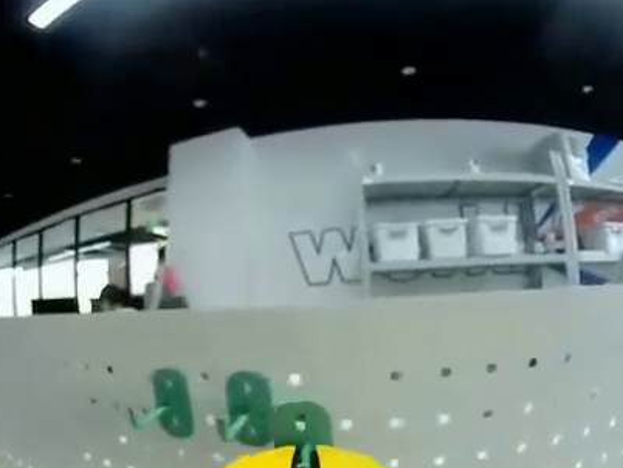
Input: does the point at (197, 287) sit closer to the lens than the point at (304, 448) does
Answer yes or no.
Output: no
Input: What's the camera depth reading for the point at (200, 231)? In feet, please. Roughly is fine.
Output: 9 feet
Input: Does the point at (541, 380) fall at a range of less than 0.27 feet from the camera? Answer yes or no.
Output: no
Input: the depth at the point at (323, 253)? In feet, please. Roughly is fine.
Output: 9 feet
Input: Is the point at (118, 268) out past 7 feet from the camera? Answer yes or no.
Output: yes
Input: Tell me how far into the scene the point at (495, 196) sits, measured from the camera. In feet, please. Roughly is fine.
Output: 8 feet
